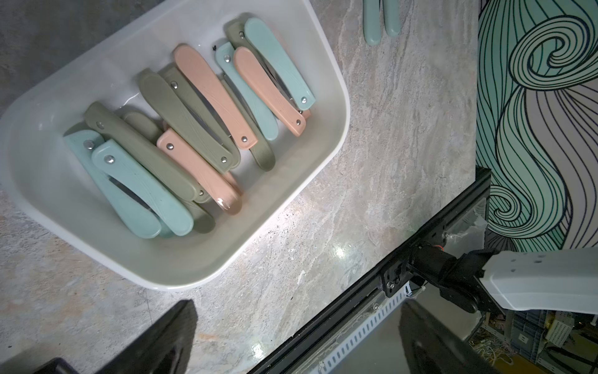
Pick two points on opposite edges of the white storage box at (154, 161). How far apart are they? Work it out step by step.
Physical span ≈ 24.5 cm
Opposite edges: (52, 231), (328, 44)
Span in pixels = √((328 - 52)² + (231 - 44)²) = 333 px
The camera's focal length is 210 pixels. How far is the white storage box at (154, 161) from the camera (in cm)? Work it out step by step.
Depth = focal length · physical span / span in pixels = 210 · 24.5 / 333 = 15.5 cm
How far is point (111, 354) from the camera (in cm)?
21.9
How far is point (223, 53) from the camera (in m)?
0.206
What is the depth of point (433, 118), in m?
0.392
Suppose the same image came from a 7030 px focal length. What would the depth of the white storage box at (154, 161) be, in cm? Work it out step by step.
Depth = focal length · physical span / span in pixels = 7030 · 24.5 / 333 = 517.2 cm
